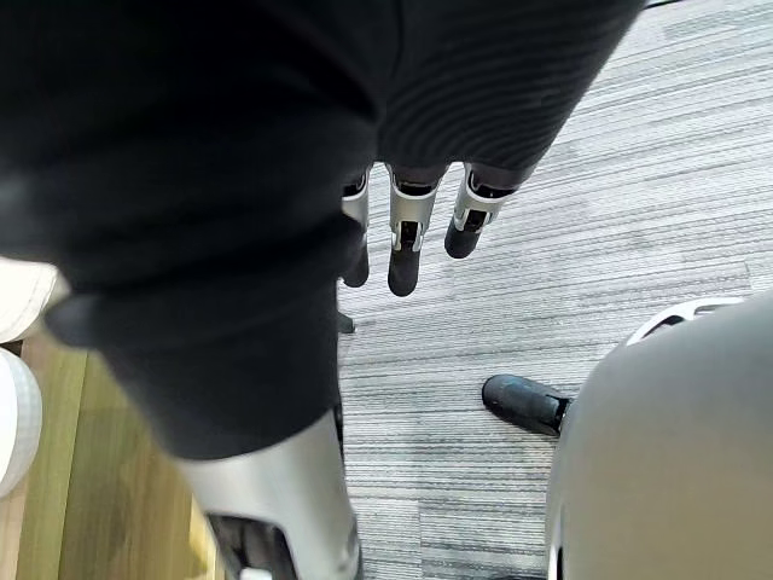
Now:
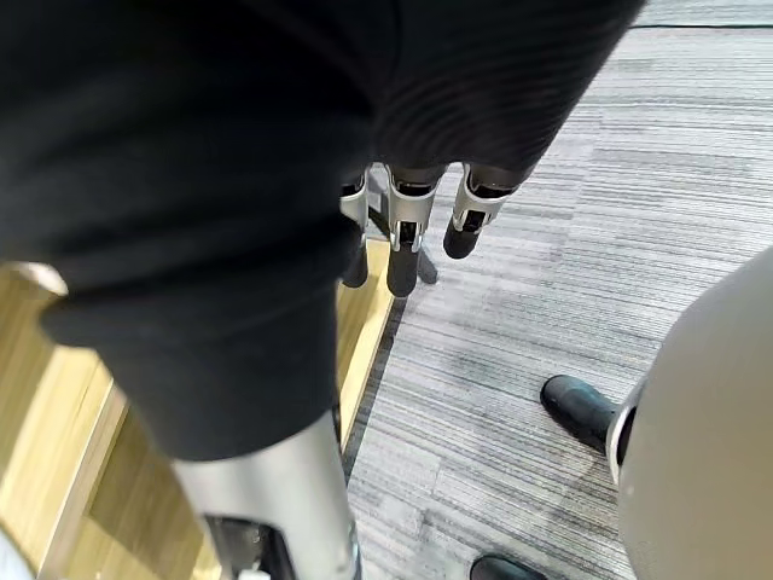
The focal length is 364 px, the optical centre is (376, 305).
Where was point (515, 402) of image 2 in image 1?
[464, 417]
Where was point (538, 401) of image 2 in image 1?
[483, 408]
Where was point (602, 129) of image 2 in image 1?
hidden
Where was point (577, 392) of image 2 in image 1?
[512, 386]
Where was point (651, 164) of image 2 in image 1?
hidden
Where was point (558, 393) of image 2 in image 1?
[497, 393]
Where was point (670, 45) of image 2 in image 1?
hidden
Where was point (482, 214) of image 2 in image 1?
on the gripper
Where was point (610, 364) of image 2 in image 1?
[530, 350]
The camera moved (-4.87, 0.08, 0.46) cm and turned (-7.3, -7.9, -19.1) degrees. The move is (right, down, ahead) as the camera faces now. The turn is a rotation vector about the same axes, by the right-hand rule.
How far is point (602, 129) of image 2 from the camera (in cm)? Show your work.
Match in image 1: hidden, so can't triangulate
Depth by eye ≈ 56.7 cm
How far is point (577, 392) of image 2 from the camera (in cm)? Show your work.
Match in image 1: (512, 386)
Lens distortion: small
Corrected for the turn = (512, 386) rotated by (7.3, 7.9, 19.1) degrees = (539, 392)
Disparity in x = 539 − 577 = -38 px
Pixels from centre = 539 − 376 = 163 px
Depth = (focal length × move right − pixels from centre × move ahead) / disparity = (364 × (-4.87) − 163 × 0.46) / (-38) = (-1772.68 − 74.98) / (-38) = -1847.66 / (-38) = 48.6 cm
